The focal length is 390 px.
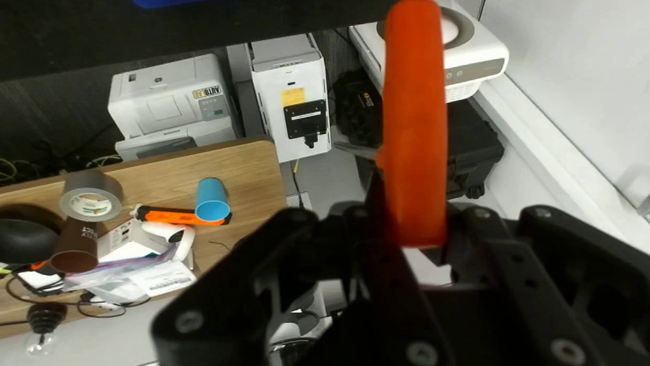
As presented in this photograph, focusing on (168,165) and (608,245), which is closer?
(608,245)

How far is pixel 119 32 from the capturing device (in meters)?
0.387

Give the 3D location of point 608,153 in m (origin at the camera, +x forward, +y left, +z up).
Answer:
(0.861, -0.631, 0.065)

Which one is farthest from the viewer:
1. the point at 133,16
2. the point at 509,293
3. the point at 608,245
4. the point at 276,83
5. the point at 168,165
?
the point at 276,83

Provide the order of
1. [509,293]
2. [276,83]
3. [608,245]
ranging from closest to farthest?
[509,293]
[608,245]
[276,83]

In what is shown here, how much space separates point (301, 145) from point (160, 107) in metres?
0.441

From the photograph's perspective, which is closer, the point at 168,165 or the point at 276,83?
the point at 168,165

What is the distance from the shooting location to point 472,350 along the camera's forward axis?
0.077 m

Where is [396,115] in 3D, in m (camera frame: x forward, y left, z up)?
(0.130, -0.024, 0.023)

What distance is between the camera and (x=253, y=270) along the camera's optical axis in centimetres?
9.7

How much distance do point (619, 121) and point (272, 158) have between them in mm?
742

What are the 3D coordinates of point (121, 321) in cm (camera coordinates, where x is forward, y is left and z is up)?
(116.1, 61.3, -41.6)

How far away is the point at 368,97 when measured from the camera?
4.166ft

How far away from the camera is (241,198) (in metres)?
0.931

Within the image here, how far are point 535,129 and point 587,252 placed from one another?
1.038m

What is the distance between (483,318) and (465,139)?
3.717 feet

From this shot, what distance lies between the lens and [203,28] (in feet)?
1.293

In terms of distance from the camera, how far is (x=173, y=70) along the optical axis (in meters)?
1.196

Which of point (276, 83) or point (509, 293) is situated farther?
point (276, 83)

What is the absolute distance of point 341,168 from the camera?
1468 mm

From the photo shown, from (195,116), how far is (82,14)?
0.859 metres

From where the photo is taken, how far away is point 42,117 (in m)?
1.401

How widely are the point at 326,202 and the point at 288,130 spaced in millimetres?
341
